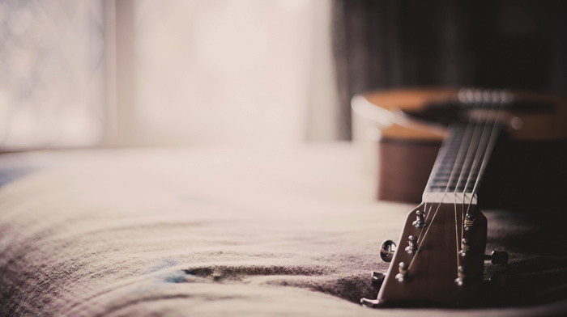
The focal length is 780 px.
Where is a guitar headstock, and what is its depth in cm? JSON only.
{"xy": [436, 258], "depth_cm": 51.7}
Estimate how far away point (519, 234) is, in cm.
61.0
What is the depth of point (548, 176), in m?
0.713
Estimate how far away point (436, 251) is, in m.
0.523
